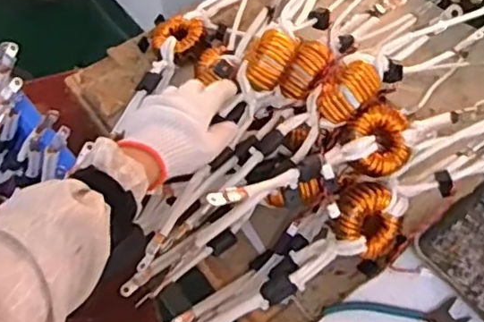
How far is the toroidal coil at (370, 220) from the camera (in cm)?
66.5
